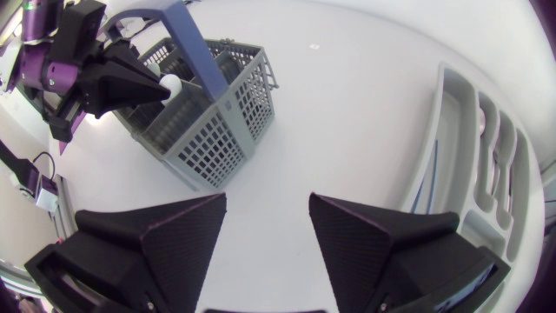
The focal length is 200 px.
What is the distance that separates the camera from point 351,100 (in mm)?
285

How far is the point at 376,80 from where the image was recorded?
298 millimetres

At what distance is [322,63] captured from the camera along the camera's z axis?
33.6cm

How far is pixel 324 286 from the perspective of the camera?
171 millimetres

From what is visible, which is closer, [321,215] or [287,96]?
[321,215]

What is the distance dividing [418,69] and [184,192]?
48.4cm

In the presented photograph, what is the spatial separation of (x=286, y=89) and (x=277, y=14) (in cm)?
33.0

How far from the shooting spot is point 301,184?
235mm

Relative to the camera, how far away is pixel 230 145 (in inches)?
8.43

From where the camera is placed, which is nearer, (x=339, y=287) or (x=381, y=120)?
(x=339, y=287)

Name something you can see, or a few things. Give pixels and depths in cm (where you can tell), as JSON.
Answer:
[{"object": "basket", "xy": [217, 130], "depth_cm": 18.8}, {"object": "organizer", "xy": [486, 138]}]

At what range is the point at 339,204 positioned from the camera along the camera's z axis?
0.251 feet

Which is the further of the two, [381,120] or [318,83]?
[318,83]

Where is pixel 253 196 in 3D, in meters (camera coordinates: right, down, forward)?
(-0.021, 0.062, 0.237)

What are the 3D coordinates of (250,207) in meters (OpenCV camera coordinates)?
(-0.023, 0.074, 0.231)

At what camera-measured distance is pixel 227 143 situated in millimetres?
207

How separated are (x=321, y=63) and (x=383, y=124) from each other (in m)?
0.164

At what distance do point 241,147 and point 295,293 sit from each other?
18.1 centimetres
